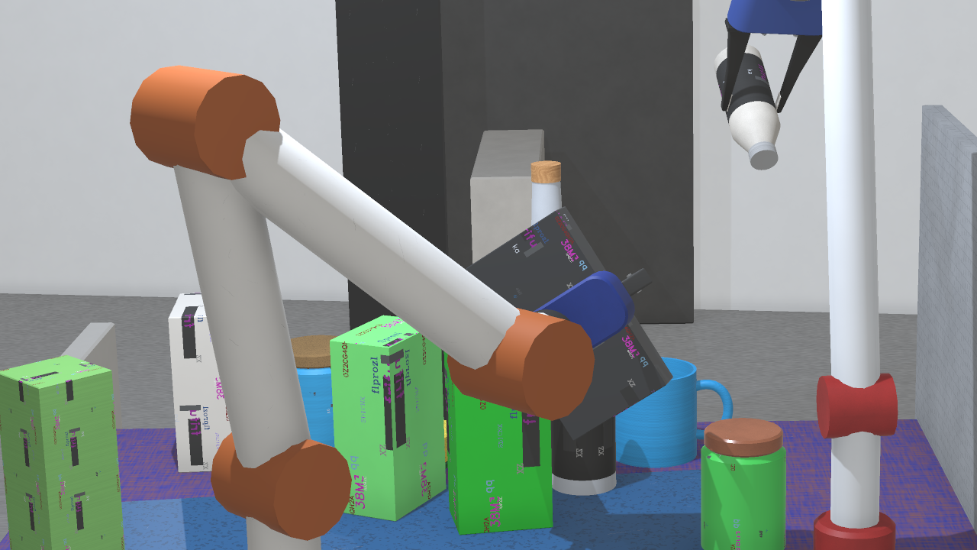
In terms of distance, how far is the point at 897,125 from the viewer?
4893 millimetres

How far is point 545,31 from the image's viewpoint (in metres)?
4.81

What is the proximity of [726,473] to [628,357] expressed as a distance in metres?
0.14

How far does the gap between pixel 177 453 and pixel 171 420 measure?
7.511 feet

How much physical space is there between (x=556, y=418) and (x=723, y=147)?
3.55 meters

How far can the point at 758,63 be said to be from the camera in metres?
2.24

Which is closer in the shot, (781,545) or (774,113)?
(781,545)

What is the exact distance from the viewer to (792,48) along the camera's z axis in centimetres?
489.7

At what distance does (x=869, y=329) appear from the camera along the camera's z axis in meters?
1.74

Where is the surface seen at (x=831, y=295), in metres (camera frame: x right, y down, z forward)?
(0.295, 0.017, 1.752)

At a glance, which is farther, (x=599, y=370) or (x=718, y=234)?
(x=718, y=234)

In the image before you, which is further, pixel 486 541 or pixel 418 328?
pixel 486 541

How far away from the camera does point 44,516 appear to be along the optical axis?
1730 mm

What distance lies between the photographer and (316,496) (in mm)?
1550

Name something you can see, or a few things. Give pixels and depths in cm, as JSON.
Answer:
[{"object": "bottle", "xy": [751, 108], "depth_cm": 218.5}, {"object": "box", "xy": [388, 416], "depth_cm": 188.6}]

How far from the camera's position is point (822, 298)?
5028 millimetres

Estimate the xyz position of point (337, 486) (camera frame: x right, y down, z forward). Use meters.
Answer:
(-0.116, 0.163, 1.563)

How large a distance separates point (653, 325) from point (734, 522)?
319.2 cm
